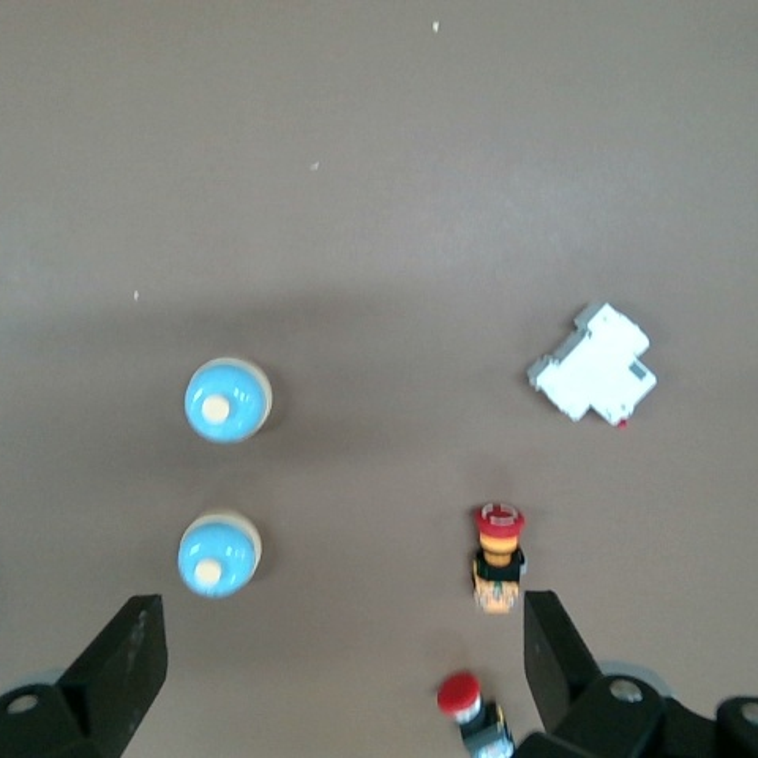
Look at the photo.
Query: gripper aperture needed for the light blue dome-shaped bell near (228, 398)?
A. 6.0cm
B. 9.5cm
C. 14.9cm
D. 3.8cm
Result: A
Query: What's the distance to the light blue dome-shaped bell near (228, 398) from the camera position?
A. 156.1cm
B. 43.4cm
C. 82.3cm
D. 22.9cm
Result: B
